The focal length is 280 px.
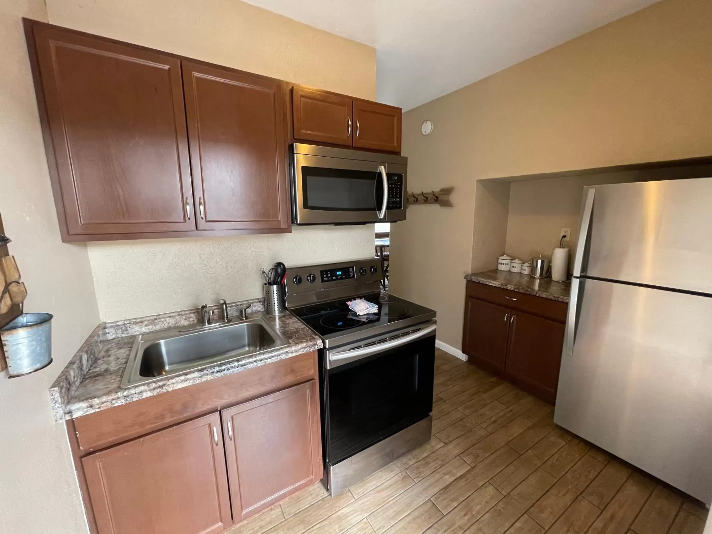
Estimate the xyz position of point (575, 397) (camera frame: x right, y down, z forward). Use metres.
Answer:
(1.45, 0.86, 1.88)

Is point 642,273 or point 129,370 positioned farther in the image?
point 642,273

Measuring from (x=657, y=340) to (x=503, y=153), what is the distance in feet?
5.45

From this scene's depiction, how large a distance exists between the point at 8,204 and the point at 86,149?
40 cm

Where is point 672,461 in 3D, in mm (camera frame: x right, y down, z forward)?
(1695, 1044, 1527)

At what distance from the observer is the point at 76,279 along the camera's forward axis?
4.02 feet

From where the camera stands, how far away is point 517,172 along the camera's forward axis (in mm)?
2340

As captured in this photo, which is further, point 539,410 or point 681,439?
point 539,410

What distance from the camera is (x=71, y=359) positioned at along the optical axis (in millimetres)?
1070

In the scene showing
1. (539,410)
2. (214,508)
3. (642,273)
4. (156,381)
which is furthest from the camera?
(539,410)

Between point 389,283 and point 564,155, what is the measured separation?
2323mm

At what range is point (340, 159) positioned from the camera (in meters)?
1.58

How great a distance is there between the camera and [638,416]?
5.33 feet

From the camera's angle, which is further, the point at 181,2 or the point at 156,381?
the point at 181,2

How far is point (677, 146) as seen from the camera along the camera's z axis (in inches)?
61.8

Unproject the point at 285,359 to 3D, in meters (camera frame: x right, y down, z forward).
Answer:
(-0.33, 0.43, 1.33)

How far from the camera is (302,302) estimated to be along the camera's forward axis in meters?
1.87

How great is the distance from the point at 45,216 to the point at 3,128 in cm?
30

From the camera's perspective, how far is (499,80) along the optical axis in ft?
7.76

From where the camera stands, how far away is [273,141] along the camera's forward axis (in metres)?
1.46

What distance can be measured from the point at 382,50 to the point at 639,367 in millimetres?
2570

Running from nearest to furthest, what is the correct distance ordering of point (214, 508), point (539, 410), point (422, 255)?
point (214, 508) < point (539, 410) < point (422, 255)

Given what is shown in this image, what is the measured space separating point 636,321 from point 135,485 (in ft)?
8.17
